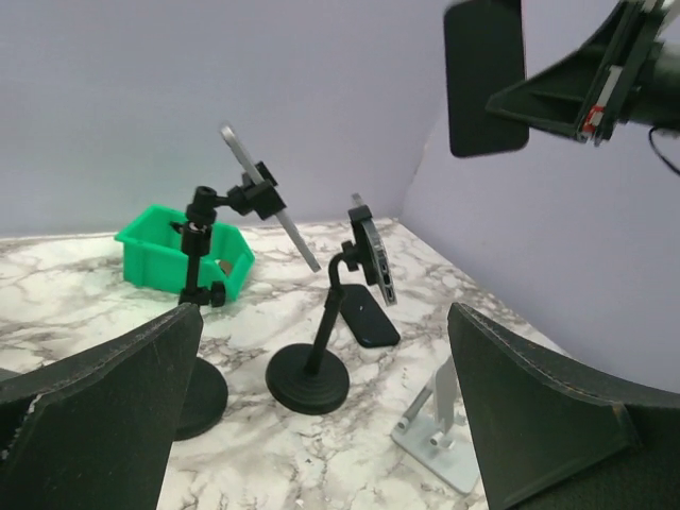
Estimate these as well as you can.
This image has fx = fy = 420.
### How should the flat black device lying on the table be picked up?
Gently, by its edges

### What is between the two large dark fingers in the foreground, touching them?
Nothing; they're open and empty

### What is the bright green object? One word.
Bin

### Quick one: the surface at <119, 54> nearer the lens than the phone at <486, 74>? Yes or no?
no

